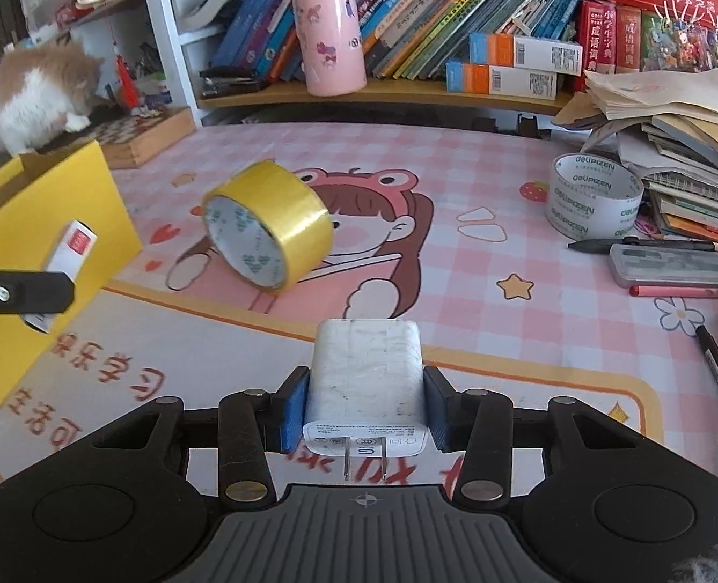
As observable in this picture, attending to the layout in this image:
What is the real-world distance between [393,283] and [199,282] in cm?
15.2

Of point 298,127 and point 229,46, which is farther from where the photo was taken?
point 229,46

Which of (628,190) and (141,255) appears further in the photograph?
(141,255)

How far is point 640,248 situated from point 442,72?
15.42 inches

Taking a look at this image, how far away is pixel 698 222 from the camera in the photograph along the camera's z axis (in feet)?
0.821

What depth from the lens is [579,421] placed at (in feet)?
0.264

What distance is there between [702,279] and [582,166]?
148mm

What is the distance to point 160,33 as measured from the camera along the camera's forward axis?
20.23 inches

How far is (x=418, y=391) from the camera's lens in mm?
124

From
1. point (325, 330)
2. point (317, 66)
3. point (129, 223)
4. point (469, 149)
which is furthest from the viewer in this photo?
point (317, 66)

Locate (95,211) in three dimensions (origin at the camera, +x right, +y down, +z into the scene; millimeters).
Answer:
(-228, -67, 288)

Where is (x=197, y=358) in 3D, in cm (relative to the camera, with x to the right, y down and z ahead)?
(-10.5, 4.3, 24.3)

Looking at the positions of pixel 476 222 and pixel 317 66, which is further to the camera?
pixel 317 66

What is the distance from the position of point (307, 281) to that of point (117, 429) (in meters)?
0.219

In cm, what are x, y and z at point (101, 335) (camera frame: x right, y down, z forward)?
(-20.3, 3.6, 26.8)

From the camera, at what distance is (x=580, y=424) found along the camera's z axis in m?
0.080

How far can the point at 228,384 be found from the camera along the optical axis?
225 mm

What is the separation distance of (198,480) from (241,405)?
0.125 m

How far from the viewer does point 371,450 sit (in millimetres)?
120

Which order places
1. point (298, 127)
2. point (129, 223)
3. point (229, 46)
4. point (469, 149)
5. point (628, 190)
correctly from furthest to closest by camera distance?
point (229, 46) > point (298, 127) > point (469, 149) > point (129, 223) > point (628, 190)

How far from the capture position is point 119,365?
24.3cm

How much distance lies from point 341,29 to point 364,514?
0.541 meters

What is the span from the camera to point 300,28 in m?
0.454
